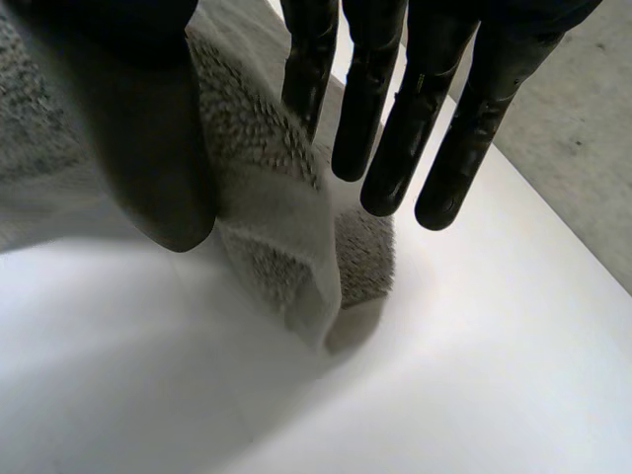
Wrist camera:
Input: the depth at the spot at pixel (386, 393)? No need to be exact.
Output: 185 mm.
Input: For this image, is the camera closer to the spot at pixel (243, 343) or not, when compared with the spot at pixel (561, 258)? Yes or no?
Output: Yes.
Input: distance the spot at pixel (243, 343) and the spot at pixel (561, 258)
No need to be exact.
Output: 422 mm.
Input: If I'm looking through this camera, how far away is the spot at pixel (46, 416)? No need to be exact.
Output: 117 mm.
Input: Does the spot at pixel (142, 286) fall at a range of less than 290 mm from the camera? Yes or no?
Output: Yes.
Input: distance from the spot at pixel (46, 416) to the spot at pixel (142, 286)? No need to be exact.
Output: 52 mm.
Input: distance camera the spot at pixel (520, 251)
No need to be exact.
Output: 389 mm.
